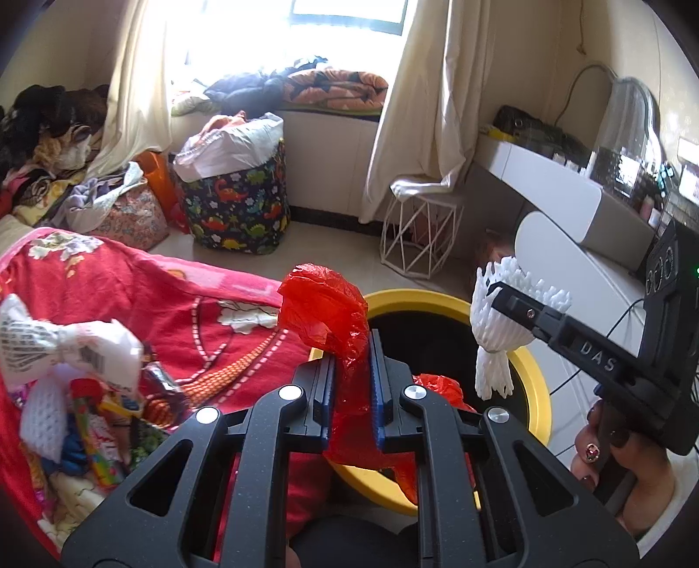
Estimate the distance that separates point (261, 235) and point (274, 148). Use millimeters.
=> Roughly 400 mm.
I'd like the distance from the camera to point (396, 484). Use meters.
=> Roughly 0.150 m.
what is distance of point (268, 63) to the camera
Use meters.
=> Roughly 1.240 m.
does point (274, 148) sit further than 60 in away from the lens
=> No.
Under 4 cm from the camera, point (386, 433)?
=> No.
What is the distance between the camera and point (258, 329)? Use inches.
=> Roughly 10.8 in.
